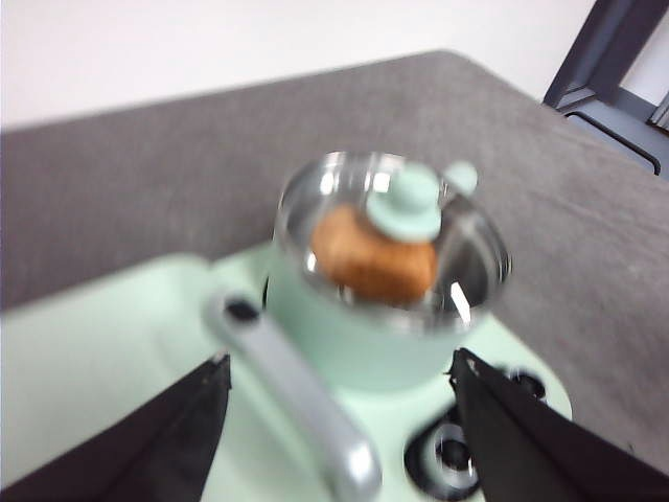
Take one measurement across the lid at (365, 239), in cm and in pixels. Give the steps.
Real size ≈ 15.6 cm
Endpoints: (275, 229), (508, 255)
Size in the image = √((508 - 275)² + (255 - 229)²) = 234 px
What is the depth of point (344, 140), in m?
0.634
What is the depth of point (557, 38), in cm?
124.9
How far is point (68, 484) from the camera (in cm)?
7.0
